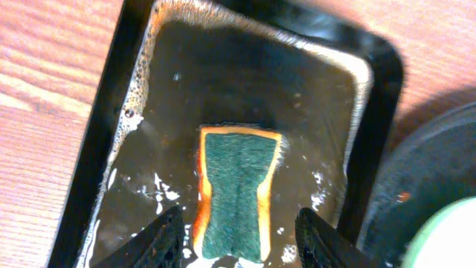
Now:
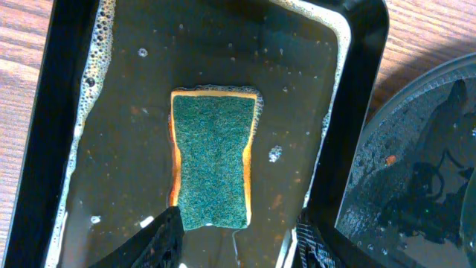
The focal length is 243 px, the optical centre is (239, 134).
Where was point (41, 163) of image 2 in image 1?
[80, 192]
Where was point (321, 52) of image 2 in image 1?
[340, 94]
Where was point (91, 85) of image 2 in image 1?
[129, 116]
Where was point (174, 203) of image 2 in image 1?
[200, 233]
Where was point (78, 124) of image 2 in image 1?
[113, 150]
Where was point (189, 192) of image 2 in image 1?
[217, 224]
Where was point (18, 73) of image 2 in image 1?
[62, 104]
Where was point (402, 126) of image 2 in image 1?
[415, 164]
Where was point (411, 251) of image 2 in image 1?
out of view
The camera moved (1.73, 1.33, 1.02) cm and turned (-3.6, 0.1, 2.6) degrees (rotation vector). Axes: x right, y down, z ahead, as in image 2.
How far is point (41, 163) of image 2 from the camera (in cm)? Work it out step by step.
Same point in image 1: (80, 192)
Lens distortion: small
Without the rotation = (80, 192) rotated by (3.6, -0.1, -2.6) degrees = (84, 183)
Parallax in x = 84 - 41 = 43 px
Pixels from centre = 84 - 239 = -155 px
Depth = (focal length × move right - pixels from centre × move ahead) / parallax = (243 × 1.73 - (-155) × 1.02) / 43 = (420.39 - (-158.1)) / 43 = 578.49 / 43 = 13.5 cm
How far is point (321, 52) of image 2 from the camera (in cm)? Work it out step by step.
Same point in image 1: (340, 94)
Lens distortion: small
Without the rotation = (340, 94) rotated by (3.6, -0.1, -2.6) degrees = (339, 74)
Parallax in y = 74 - 52 = 22 px
Pixels from centre = 74 - 134 = -60 px
Depth = (focal length × move down - pixels from centre × move ahead) / parallax = (243 × 1.33 - (-60) × 1.02) / 22 = (323.19 - (-61.2)) / 22 = 384.39 / 22 = 17.5 cm
